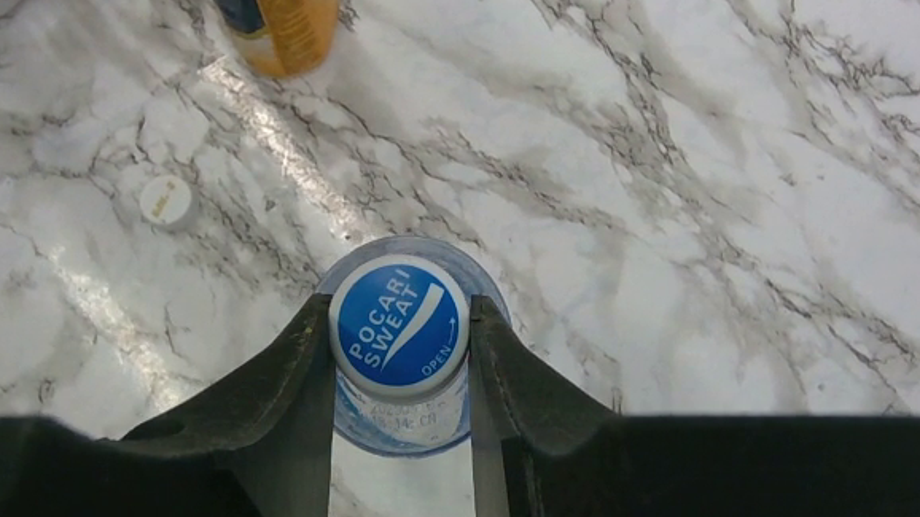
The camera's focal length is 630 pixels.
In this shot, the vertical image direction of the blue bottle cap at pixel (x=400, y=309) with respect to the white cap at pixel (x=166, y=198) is down.
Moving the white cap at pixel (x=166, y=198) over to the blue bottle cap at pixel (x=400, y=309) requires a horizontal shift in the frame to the right.
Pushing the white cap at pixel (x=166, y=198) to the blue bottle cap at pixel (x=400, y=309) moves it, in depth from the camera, closer
